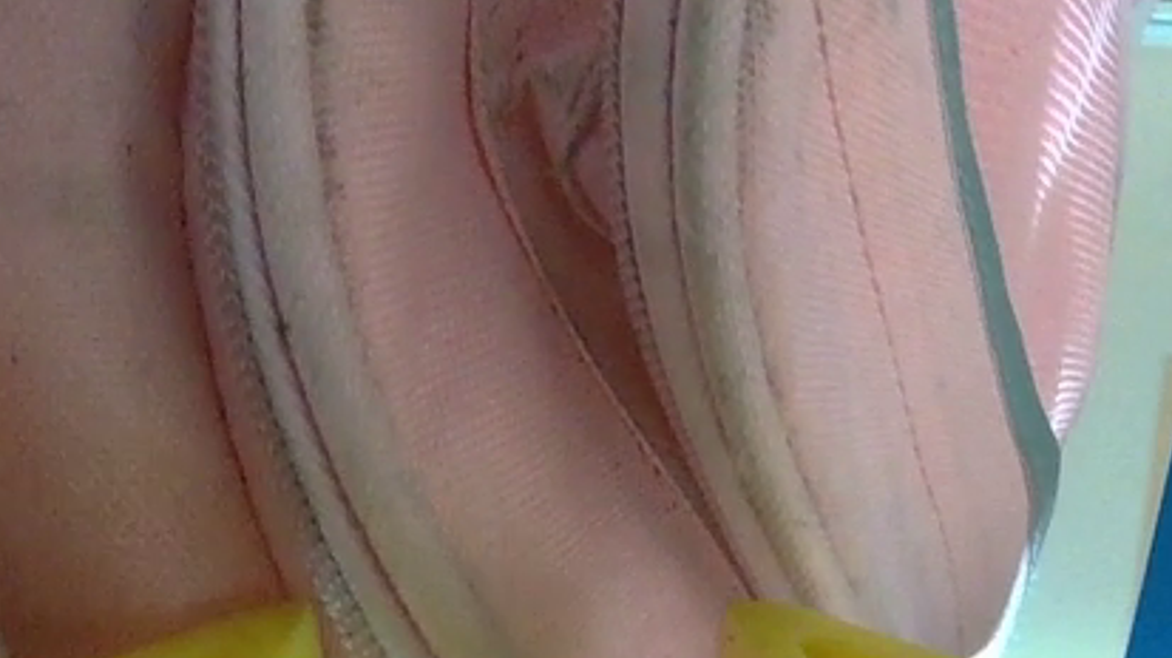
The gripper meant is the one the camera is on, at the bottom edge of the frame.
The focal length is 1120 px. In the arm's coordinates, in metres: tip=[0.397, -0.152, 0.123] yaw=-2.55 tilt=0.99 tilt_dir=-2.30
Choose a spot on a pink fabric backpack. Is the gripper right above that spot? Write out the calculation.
Pink fabric backpack: pixel (407, 97)
Spot straight below the gripper: (484, 639)
Gap right in the picture ≈ 0.002 m
Gap up in the picture ≈ 0.046 m
Picture right, in the arm's axes = (cos(yaw), sin(yaw)) = (cos(-2.55), sin(-2.55)) = (-0.830, -0.558)
Picture up, in the arm's axes = (-sin(yaw), cos(yaw)) = (0.558, -0.830)
Move = gap right × picture right + gap up × picture up = 0.002 × (-0.830, -0.558) + 0.046 × (0.558, -0.830) = (0.024, -0.039) m
Goal = tip + move = (0.397, -0.152) + (0.024, -0.039) = (0.421, -0.191) m
Length of the move = √(0.024² + (-0.039)²) = 0.046 m
Lined up (within 0.02 m)? 0.046 ≥ 0.02, so no
